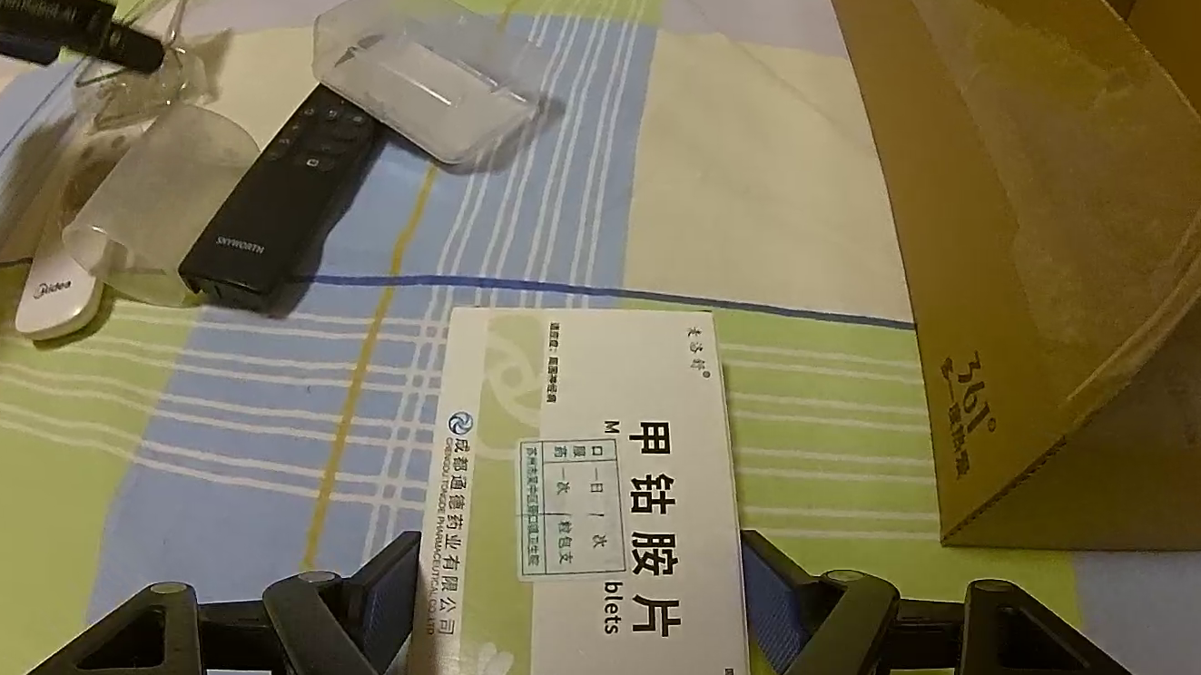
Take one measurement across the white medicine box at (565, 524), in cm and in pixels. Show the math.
Real size ≈ 6.2 cm
Edges: (424, 520), (738, 529)
Size in the image = √((738 - 424)² + (529 - 520)²) = 314 px
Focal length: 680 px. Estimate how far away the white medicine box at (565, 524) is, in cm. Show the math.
Depth = focal length × real size / size in the image = 680 × 6.2 / 314 = 13.4 cm
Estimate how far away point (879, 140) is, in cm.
25.1
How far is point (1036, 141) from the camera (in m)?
0.13
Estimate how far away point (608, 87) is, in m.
0.27
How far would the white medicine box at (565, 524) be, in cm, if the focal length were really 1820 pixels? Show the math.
Depth = focal length × real size / size in the image = 1820 × 6.2 / 314 = 35.9 cm
